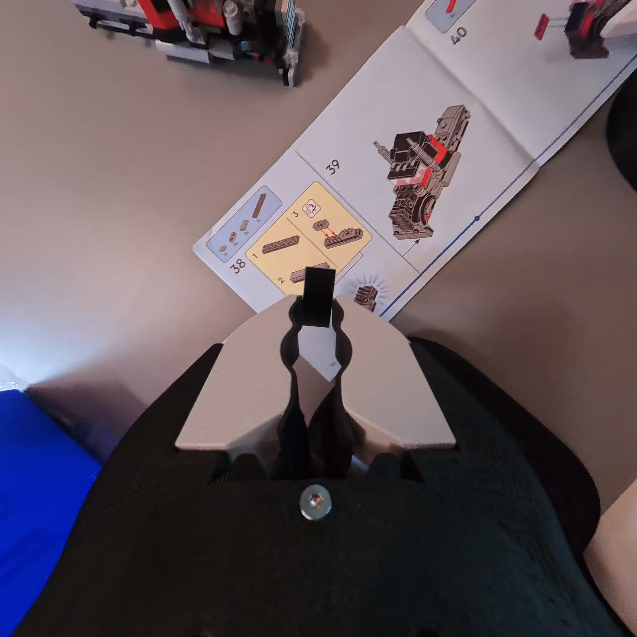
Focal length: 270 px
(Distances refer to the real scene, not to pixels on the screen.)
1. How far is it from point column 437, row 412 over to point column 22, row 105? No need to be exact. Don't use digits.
twenty-nine centimetres
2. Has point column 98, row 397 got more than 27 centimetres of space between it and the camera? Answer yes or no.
no
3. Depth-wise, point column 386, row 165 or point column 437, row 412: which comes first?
point column 437, row 412
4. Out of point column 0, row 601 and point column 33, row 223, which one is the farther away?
point column 33, row 223
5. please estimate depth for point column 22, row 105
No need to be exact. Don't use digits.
seventeen centimetres
